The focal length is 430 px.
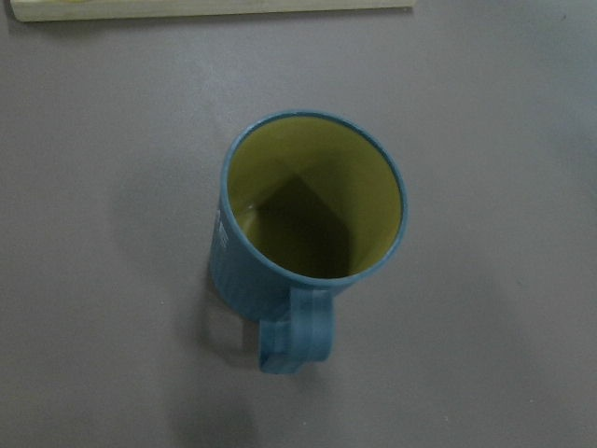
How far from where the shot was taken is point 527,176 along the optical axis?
0.356m

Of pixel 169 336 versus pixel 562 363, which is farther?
pixel 562 363

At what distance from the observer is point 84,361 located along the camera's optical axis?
8.61 inches

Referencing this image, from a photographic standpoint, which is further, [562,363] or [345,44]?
[345,44]

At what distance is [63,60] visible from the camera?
28.7 centimetres

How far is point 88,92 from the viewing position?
282 mm

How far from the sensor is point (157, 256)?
0.250 meters

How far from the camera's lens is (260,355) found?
227mm

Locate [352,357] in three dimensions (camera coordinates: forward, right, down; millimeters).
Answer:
(256, 31, 77)

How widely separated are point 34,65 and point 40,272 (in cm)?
14.2

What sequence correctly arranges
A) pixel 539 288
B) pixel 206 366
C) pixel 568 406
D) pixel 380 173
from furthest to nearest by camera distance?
pixel 539 288, pixel 568 406, pixel 206 366, pixel 380 173

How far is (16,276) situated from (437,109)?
0.321 meters

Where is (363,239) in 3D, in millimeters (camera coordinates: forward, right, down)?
(228, 34, 7)

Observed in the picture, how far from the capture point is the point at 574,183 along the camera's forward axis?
0.368 m

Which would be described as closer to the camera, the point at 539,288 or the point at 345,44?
the point at 539,288

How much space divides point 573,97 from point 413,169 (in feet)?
0.709

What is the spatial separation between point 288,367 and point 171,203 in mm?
128

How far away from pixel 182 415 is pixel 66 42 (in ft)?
0.829

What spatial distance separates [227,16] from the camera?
1.120 feet

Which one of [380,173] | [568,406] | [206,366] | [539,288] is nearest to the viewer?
[380,173]

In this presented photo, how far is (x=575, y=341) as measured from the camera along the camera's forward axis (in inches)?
11.90

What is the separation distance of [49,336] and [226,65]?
0.705ft

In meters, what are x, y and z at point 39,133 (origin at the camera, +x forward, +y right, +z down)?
(0.262, -0.157, -0.057)
